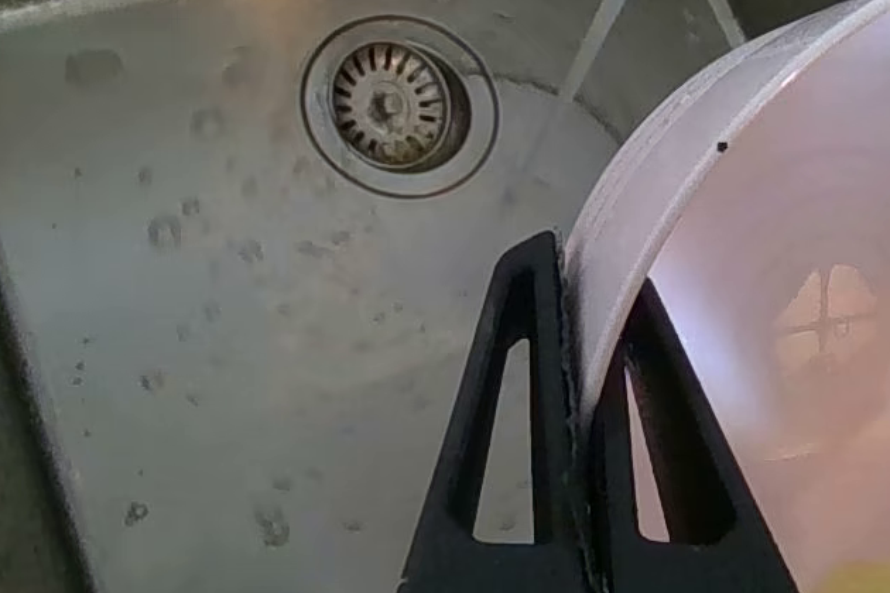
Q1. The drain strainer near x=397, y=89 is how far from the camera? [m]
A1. 0.541

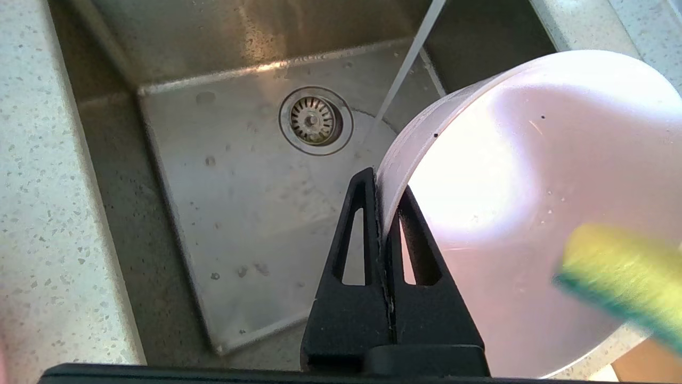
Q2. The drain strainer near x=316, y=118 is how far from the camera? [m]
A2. 0.540

